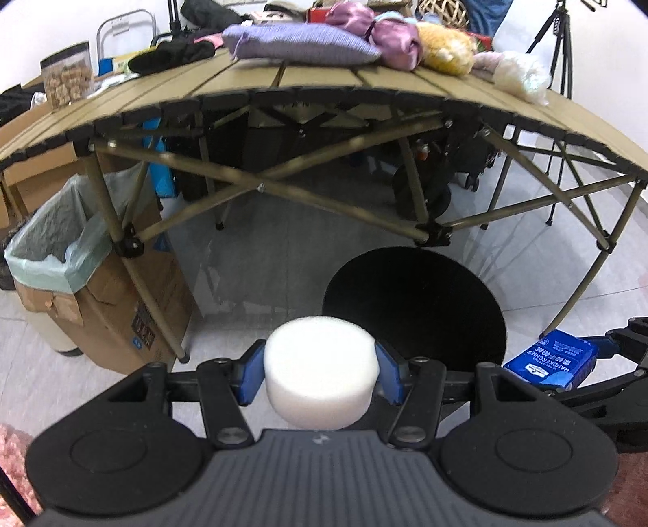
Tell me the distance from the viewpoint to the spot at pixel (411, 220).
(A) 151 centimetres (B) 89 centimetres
(B) 89 centimetres
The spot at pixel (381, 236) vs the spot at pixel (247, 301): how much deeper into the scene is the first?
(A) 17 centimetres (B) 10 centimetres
(A) 17 centimetres
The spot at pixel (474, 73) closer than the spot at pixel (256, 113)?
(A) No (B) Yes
(B) Yes
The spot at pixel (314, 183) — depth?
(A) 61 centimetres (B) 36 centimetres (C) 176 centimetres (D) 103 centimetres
(D) 103 centimetres
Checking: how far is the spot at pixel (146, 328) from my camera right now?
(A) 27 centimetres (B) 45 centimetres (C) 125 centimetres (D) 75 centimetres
(B) 45 centimetres
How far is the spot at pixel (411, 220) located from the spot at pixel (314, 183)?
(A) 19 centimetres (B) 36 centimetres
(B) 36 centimetres
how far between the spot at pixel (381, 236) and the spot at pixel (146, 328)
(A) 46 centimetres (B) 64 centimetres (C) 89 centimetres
(B) 64 centimetres
